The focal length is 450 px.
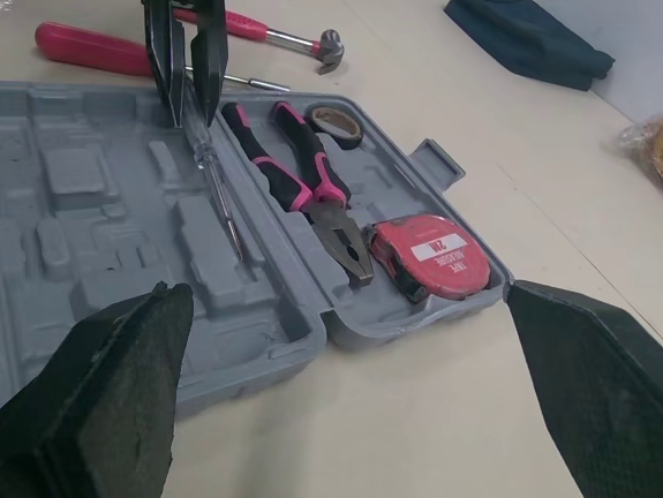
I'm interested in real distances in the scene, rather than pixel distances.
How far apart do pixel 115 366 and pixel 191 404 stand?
0.355ft

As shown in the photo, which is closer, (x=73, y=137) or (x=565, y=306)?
(x=565, y=306)

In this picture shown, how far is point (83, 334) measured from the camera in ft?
0.224

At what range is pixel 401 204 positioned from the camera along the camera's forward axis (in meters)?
0.295

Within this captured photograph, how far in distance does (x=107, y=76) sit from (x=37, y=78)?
4.1cm

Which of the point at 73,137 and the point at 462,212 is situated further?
the point at 462,212

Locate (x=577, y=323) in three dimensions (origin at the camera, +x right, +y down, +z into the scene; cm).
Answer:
(3.9, 1.2, 7.5)

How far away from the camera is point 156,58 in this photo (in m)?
0.228

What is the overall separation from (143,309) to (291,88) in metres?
0.351

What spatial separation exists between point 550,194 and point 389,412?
0.305m

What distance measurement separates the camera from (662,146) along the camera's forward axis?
1.779 ft

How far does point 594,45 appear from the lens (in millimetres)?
756

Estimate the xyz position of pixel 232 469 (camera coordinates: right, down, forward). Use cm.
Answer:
(-3.7, 8.2, 16.9)

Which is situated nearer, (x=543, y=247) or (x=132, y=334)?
(x=132, y=334)

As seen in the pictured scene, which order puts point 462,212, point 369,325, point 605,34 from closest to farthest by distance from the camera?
point 369,325 → point 462,212 → point 605,34

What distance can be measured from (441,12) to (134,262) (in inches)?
29.56

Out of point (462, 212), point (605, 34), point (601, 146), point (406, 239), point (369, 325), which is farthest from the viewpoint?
point (605, 34)

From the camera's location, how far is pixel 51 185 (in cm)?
20.8

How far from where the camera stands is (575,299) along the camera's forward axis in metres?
0.078

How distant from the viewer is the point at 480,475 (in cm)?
20.1

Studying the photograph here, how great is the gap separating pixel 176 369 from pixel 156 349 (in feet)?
0.043

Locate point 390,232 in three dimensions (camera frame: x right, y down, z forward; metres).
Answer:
(0.032, -0.009, 0.252)

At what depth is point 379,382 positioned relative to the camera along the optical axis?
21.6 centimetres
